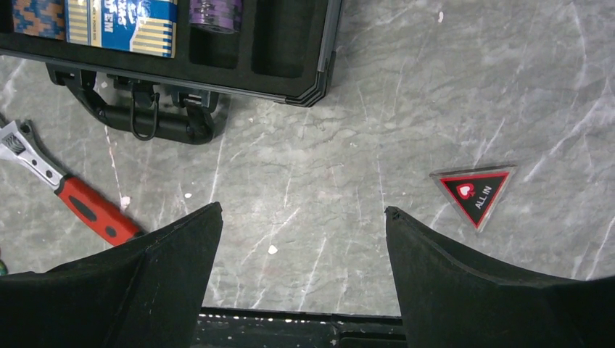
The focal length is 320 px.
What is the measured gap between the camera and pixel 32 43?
0.27 m

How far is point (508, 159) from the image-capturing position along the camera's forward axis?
0.27 meters

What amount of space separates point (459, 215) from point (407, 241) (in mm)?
200

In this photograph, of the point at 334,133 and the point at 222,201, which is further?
the point at 222,201

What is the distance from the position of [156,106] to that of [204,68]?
7.8 cm

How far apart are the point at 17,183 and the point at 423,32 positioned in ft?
1.56

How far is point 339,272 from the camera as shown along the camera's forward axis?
0.32 meters

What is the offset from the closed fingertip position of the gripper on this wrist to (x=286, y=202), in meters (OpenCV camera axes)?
(-0.021, 0.011, 0.165)

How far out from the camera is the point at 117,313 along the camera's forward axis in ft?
0.24

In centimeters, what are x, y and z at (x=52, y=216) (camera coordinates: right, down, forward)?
(-31.3, 5.3, 37.4)

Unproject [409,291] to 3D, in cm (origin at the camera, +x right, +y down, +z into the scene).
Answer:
(3.4, 4.2, 11.0)

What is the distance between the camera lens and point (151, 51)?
0.24m

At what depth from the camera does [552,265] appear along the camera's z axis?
0.922 feet

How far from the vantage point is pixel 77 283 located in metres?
0.06

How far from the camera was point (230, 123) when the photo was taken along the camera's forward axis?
12.07 inches

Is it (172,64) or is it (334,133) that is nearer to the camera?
(172,64)

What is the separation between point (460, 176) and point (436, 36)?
119mm

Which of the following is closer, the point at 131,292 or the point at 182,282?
the point at 131,292

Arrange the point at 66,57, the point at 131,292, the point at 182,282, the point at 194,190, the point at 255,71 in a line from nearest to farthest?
the point at 131,292
the point at 182,282
the point at 255,71
the point at 66,57
the point at 194,190

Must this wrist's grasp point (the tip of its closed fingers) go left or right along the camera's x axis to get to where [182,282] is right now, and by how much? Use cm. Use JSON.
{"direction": "left", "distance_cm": 3.9}

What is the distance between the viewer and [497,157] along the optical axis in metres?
0.27

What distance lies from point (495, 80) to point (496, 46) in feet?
0.09

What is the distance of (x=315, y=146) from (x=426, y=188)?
10.9 cm

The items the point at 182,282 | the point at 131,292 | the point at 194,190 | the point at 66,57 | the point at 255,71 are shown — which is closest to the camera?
the point at 131,292

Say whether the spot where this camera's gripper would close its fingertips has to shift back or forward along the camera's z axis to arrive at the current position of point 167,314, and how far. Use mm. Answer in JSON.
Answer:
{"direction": "back", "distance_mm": 52}

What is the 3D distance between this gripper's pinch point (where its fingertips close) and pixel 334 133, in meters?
0.15

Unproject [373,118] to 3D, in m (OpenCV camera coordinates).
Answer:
(0.054, -0.048, 0.281)
